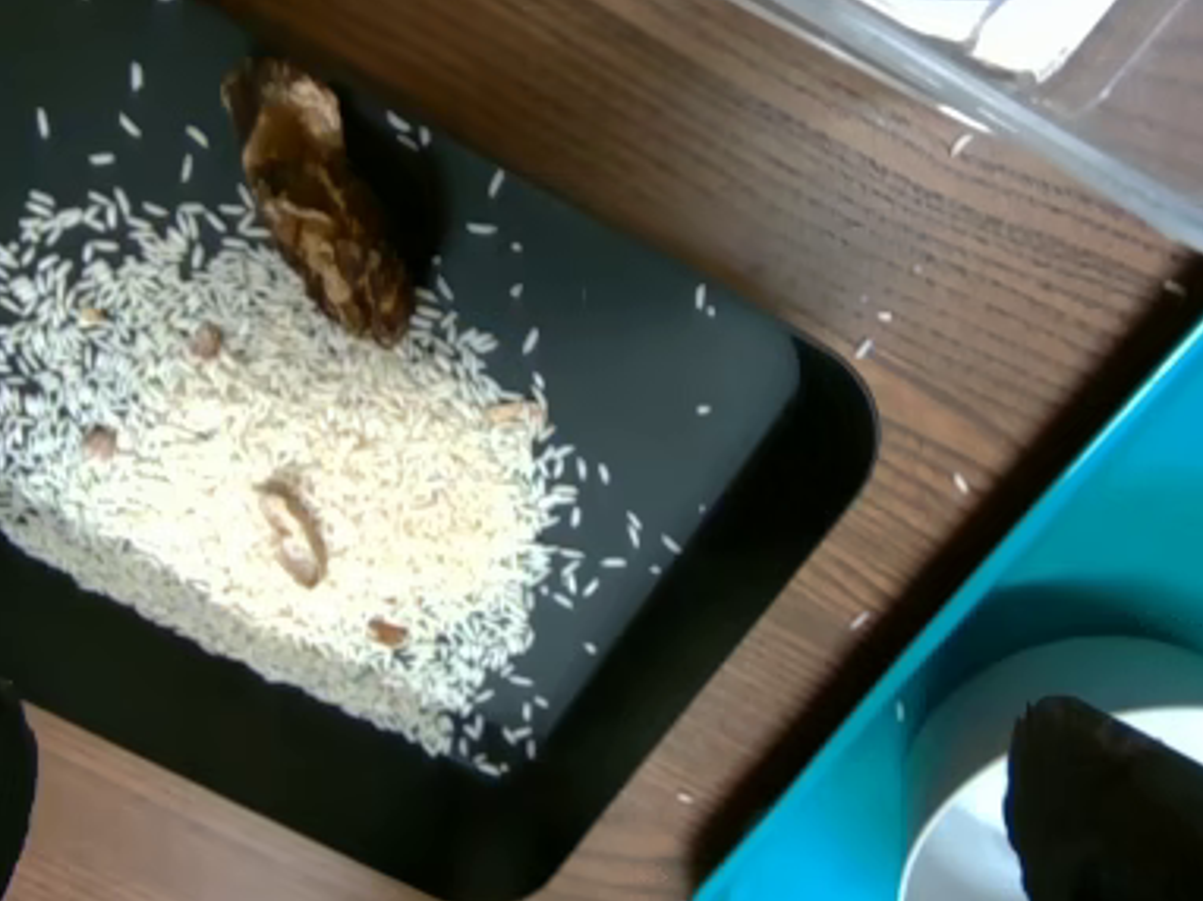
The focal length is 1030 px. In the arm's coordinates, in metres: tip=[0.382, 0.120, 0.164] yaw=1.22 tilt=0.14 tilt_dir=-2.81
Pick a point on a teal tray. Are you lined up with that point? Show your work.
Teal tray: at (1198, 543)
Where the gripper would land: (582, 278)
Gap right in the picture: about 0.161 m
Gap up in the picture: about -0.064 m
Picture right, in the arm's axes = (cos(yaw), sin(yaw)) = (cos(1.22), sin(1.22)) = (0.344, 0.939)
Picture up, in the arm's axes = (-sin(yaw), cos(yaw)) = (-0.939, 0.344)
Move = gap right * picture right + gap up * picture up = 0.161 * (0.344, 0.939) + (-0.064) * (-0.939, 0.344) = (0.115, 0.129) m
Goal = tip + move = (0.382, 0.120) + (0.115, 0.129) = (0.497, 0.249) m
Length of the move = sqrt(0.115^2 + 0.129^2) = 0.173 m
Lined up (within 0.02 m)? 0.173 >= 0.02, so no
